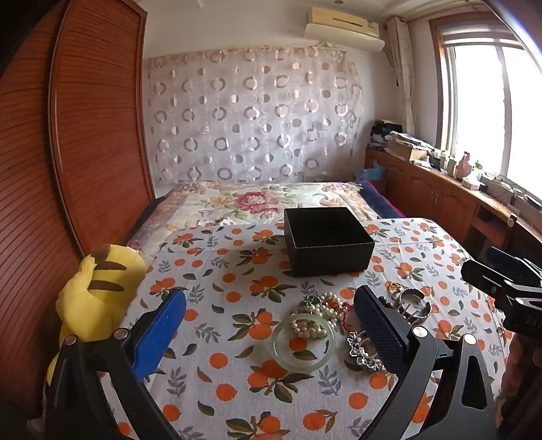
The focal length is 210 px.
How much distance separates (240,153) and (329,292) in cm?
199.9

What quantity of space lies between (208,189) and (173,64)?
1.519 m

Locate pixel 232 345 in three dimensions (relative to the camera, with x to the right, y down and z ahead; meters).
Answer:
(-0.044, 0.134, 0.214)

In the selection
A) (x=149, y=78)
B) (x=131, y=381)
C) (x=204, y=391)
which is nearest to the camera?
(x=131, y=381)

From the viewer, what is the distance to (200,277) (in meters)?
0.313

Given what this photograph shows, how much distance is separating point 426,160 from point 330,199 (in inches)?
44.38

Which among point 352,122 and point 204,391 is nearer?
point 204,391

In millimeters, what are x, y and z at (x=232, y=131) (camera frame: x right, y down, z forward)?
(-389, -993, 1903)

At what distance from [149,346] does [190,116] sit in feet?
7.260

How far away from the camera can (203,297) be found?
27.8cm

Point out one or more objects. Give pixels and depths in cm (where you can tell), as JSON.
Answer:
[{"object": "circle-pattern curtain", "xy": [250, 114], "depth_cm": 183.9}, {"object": "wooden wardrobe", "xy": [68, 135]}, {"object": "pearl strand", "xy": [318, 308]}, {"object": "pale green bangle", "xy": [301, 342]}, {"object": "yellow plush toy", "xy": [98, 290], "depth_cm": 35.6}, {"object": "floral cover", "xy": [257, 200], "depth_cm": 125.3}]

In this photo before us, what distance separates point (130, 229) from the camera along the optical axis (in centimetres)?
93.8

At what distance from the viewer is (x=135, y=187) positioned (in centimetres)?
100.3

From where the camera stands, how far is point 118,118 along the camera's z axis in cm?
73.6

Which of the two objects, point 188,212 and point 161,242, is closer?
point 161,242

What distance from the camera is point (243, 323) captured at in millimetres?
242

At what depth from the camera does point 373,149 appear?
196.6cm

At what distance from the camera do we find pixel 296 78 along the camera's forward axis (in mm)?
1670
